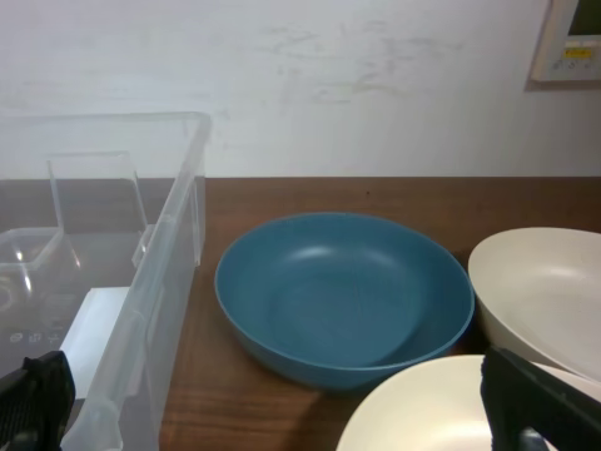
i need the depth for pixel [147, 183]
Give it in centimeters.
44.8 cm.
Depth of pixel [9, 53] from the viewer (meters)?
0.515 m.
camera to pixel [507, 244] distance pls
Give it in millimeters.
392 mm.
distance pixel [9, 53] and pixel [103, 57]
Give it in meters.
0.130 m.
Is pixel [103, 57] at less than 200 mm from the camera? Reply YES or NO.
NO.
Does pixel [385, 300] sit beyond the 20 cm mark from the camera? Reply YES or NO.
YES.
